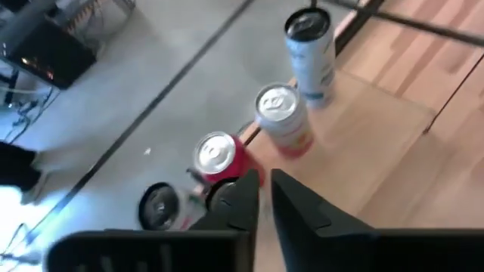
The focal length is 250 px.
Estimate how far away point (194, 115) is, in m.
1.683
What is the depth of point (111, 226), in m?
1.536
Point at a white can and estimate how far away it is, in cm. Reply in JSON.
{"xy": [281, 112], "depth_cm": 28.4}
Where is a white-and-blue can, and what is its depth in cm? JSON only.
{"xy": [308, 27], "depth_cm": 27.8}
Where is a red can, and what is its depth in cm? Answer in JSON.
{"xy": [224, 159], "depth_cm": 28.6}
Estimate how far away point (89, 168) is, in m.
1.815
